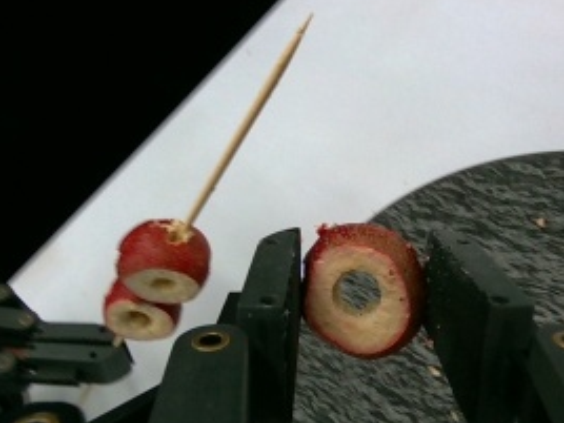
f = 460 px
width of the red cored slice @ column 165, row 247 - 0.03 m
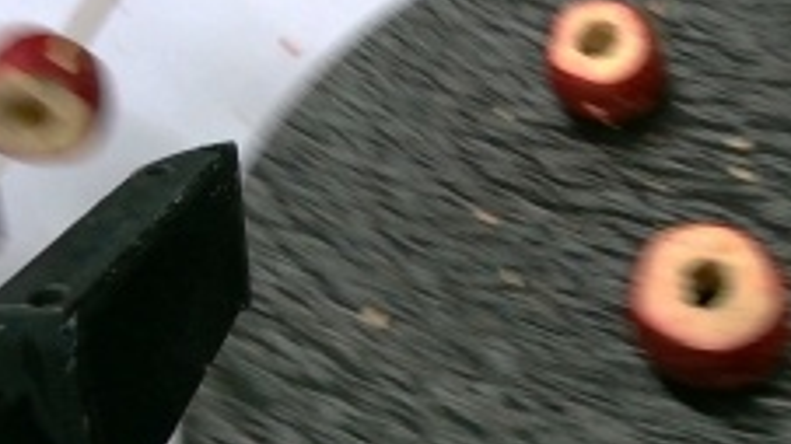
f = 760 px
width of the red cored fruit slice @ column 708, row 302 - 0.03 m
